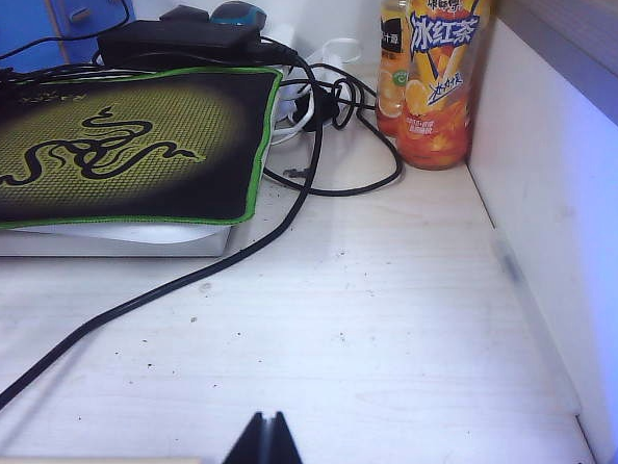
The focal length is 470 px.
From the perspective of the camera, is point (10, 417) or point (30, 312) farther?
point (30, 312)

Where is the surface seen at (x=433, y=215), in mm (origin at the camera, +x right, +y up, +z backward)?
(101, 13, -382)

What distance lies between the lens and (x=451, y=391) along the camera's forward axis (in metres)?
0.25

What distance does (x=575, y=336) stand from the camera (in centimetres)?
24.7

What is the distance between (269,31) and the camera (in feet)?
2.04

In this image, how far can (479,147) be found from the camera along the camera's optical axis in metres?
0.41

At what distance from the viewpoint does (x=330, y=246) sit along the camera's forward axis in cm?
35.6

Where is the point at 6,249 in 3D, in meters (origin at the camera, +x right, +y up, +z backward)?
(-0.212, -0.012, -0.335)

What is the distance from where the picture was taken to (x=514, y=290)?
0.31m

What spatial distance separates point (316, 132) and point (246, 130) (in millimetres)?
116

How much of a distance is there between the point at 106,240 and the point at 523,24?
31.0cm

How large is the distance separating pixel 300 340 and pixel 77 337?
0.14 meters

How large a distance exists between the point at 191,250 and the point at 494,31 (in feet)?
0.94

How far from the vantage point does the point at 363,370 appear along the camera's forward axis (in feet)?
0.87

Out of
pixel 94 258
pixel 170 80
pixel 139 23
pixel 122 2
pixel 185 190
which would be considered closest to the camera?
pixel 185 190

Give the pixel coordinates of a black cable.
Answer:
[182,282]

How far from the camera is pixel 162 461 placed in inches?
8.80

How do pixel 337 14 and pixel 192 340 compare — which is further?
pixel 337 14
